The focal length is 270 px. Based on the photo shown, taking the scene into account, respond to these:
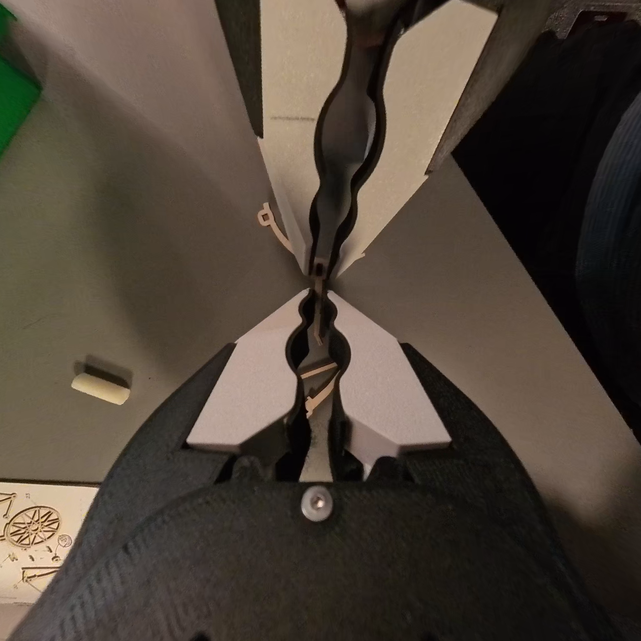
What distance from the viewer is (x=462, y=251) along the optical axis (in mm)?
152

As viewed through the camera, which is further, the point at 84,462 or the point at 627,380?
the point at 627,380

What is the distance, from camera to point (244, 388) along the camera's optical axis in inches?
3.08

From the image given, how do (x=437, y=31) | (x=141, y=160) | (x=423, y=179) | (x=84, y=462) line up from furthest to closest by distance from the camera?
(x=84, y=462)
(x=141, y=160)
(x=423, y=179)
(x=437, y=31)

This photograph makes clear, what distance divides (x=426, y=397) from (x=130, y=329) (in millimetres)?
163

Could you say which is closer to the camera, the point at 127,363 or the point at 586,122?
the point at 127,363

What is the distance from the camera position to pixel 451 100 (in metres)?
0.085

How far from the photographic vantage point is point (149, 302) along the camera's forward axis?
154 mm

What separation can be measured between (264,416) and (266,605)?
0.118 feet

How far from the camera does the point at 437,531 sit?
0.047m

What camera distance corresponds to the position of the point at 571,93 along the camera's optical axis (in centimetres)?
22.6

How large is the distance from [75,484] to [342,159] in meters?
0.252

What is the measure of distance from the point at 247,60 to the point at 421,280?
121mm

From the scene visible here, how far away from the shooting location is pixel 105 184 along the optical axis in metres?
0.146

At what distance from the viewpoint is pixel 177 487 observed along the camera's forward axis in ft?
0.183

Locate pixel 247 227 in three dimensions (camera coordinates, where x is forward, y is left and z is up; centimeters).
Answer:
(15.0, 4.1, 5.2)

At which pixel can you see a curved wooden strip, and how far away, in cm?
[274,227], 14.7 cm

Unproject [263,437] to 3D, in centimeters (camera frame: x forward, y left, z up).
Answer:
(6.6, 1.4, -2.9)
